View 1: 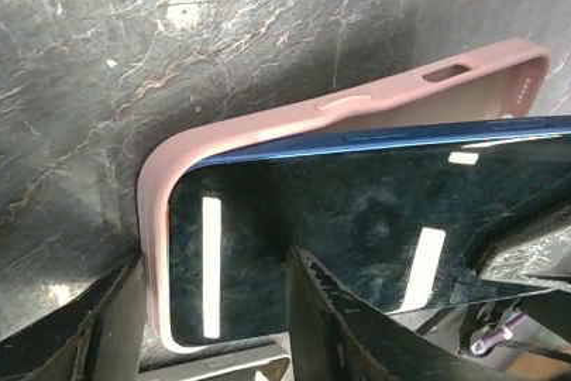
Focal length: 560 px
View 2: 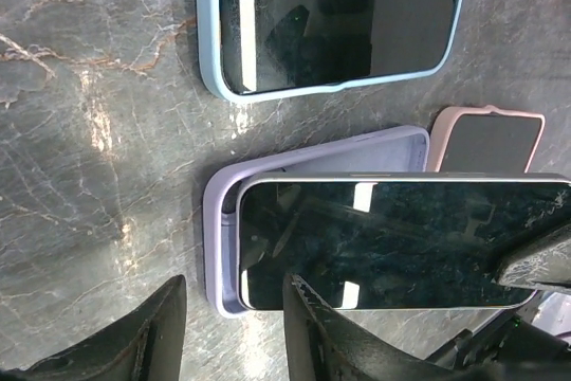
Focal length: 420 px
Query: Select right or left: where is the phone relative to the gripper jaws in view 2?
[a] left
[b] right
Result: [b]
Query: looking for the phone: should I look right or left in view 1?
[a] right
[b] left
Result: [a]
